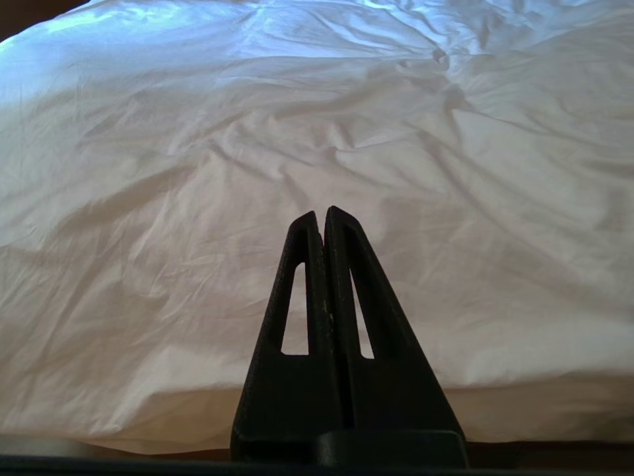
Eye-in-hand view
The distance separating the surface at (86, 168) and the surface at (469, 96) is roughly 15.6 inches.
Looking through the camera, the surface at (209, 24) is about 28.6 inches away.
The image puts the surface at (300, 39) at a depth of 27.2 inches.
The estimated depth of the surface at (414, 75) from the camera is 20.7 inches.
Looking through the camera, the surface at (498, 80) is about 19.2 inches away.
Out of the surface at (253, 47) and the surface at (469, 96), closest to the camera is the surface at (469, 96).
From the viewpoint of this photo, the surface at (86, 168) is 14.7 inches away.
